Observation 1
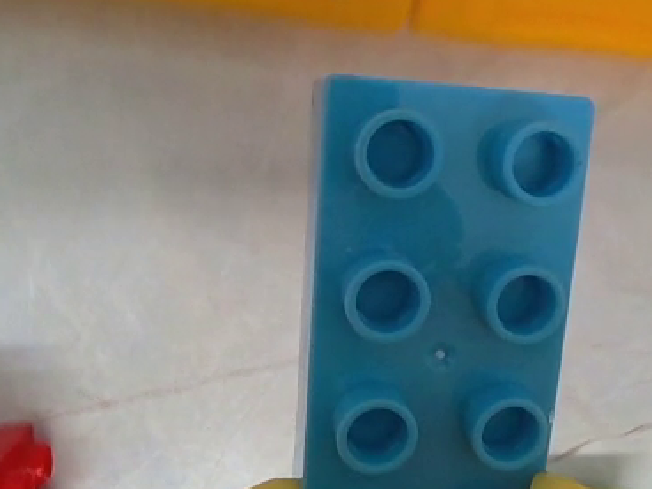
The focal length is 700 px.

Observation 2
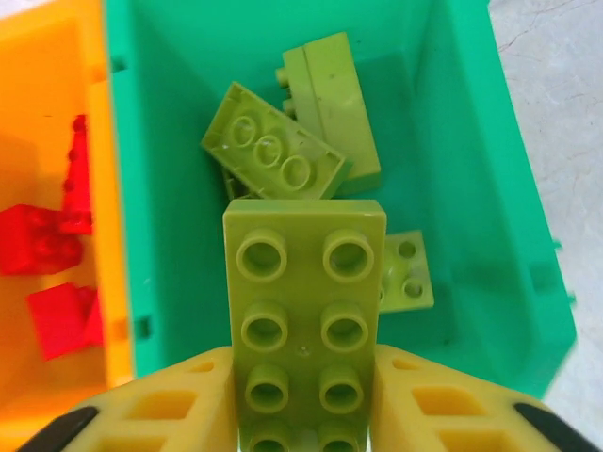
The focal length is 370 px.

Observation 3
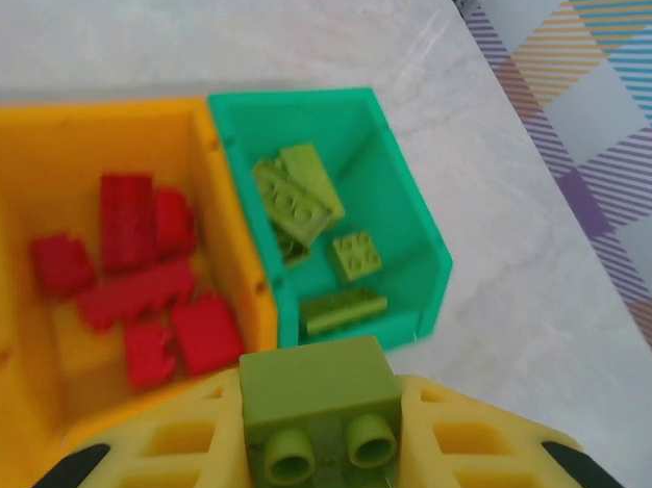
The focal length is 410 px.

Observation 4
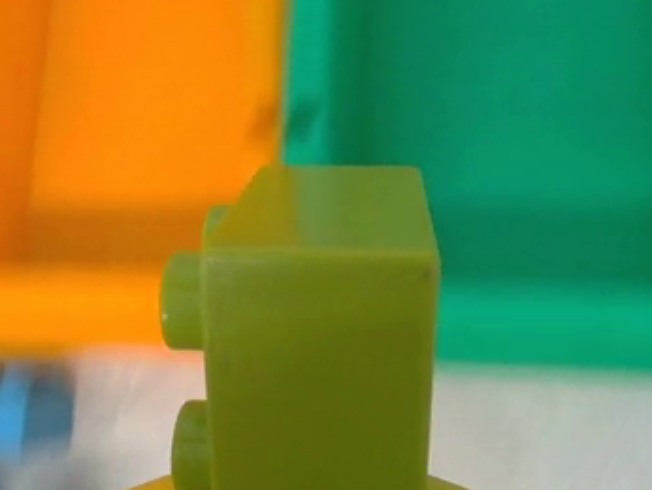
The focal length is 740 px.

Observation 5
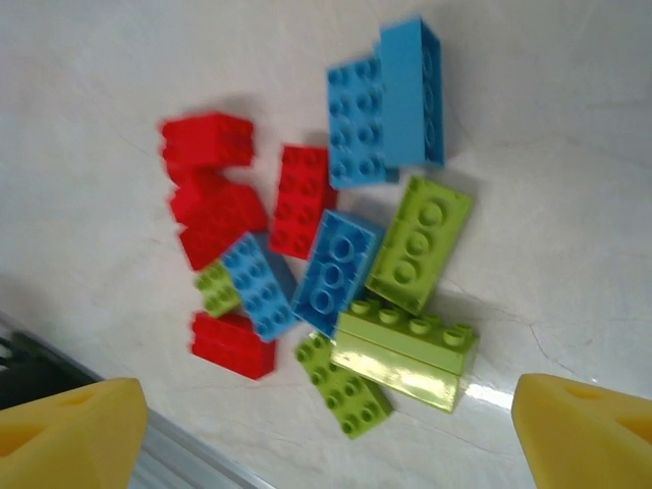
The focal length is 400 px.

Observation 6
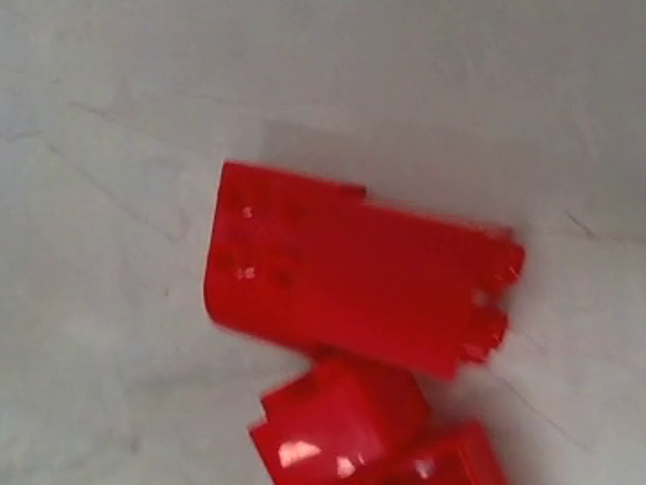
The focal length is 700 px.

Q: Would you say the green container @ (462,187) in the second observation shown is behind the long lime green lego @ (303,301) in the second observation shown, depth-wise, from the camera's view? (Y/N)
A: Y
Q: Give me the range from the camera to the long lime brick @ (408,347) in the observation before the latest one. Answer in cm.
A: 18.6
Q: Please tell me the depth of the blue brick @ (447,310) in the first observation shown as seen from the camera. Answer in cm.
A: 7.9
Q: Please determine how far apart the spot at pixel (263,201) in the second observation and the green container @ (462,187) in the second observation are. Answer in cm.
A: 8.0
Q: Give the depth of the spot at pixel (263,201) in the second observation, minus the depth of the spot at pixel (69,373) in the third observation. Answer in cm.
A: -15.2
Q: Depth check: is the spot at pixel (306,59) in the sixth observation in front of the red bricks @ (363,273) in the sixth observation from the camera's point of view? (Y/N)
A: N
